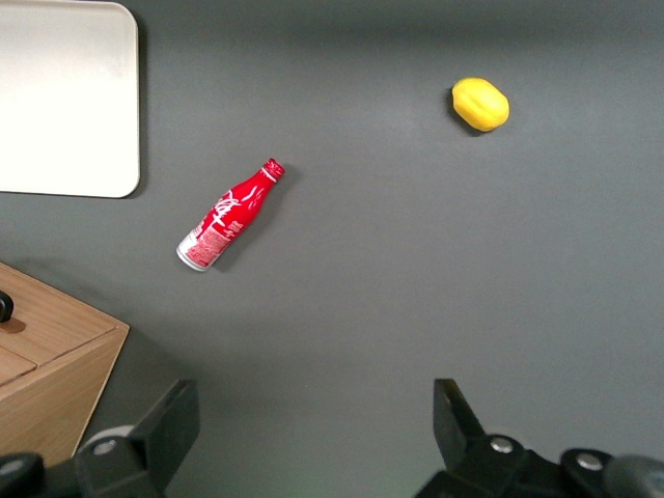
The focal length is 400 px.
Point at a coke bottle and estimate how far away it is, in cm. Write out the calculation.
Position in the image: (236, 210)
Edges: (185, 263), (279, 165)
Size in the image = √((279 - 185)² + (263 - 165)²) = 136 px
Actual size ≈ 19.1 cm
Distance = focal length · actual size / size in the image = 400 · 19.1 / 136 = 56.2 cm
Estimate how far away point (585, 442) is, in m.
0.62
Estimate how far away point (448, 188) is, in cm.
57.5
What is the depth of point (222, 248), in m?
0.56
